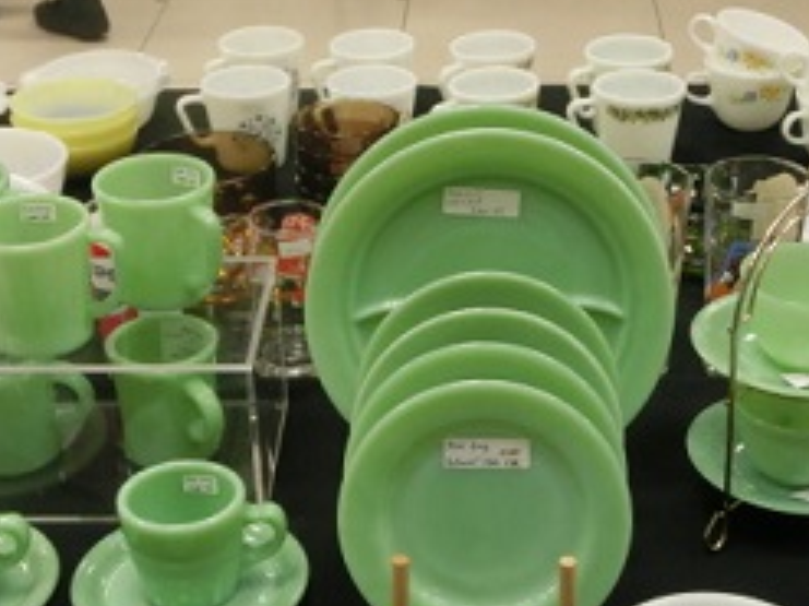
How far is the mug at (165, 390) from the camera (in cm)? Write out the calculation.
Endpoints: (164, 312), (164, 462)
Real size ≈ 10.6 cm
Size in pixels = 462 − 312 = 150 px
Focal length ≈ 1610 px
Depth = focal length × real size ÷ size in pixels = 1610 × 10.6 ÷ 150 = 113.8 cm
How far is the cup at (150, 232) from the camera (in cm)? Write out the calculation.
Endpoints: (157, 152), (157, 311)
Real size ≈ 10.7 cm
Size in pixels = 311 − 152 = 159 px
Depth = focal length × real size ÷ size in pixels = 1610 × 10.7 ÷ 159 = 108.3 cm
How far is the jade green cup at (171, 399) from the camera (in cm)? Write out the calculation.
Endpoints: (164, 312), (164, 462)
Real size ≈ 10.6 cm
Size in pixels = 462 − 312 = 150 px
Depth = focal length × real size ÷ size in pixels = 1610 × 10.6 ÷ 150 = 113.8 cm
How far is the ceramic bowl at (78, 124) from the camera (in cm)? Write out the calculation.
Endpoints: (9, 121), (143, 121)
Real size ≈ 13.4 cm
Size in pixels = 143 − 9 = 134 px
Depth = focal length × real size ÷ size in pixels = 1610 × 13.4 ÷ 134 = 161.0 cm
